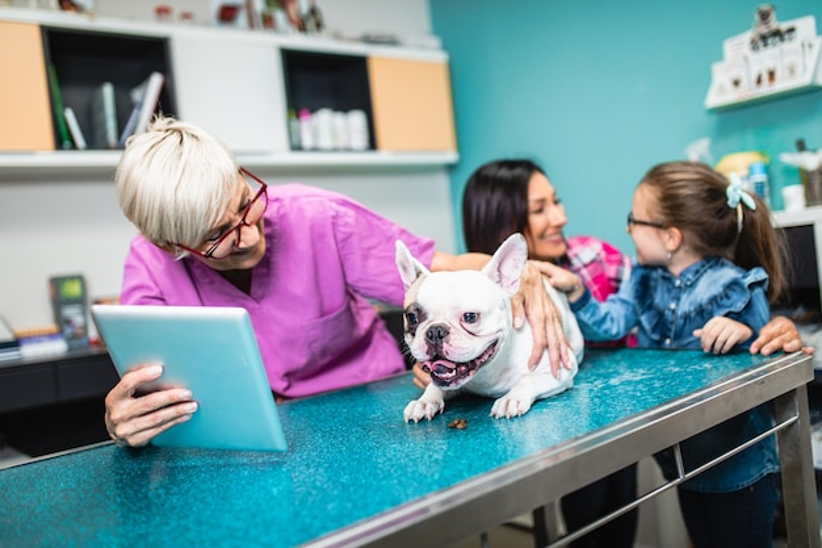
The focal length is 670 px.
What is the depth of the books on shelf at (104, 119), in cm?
239.8
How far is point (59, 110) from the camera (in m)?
2.291
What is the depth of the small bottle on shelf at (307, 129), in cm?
284.4
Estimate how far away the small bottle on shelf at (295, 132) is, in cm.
281.2
